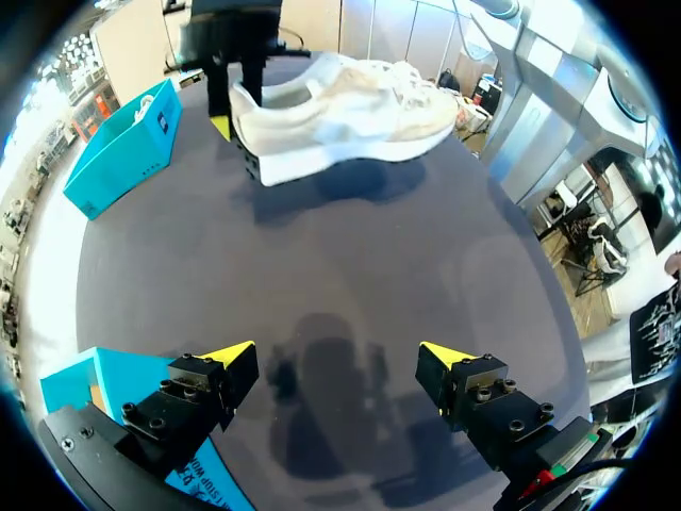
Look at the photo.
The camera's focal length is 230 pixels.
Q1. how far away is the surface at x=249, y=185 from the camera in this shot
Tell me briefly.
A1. Looks like 0.335 meters.

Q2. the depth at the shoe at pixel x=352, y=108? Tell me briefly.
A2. Looks like 0.178 meters.

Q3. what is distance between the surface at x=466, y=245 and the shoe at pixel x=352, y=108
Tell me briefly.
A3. Best guess: 0.254 meters.

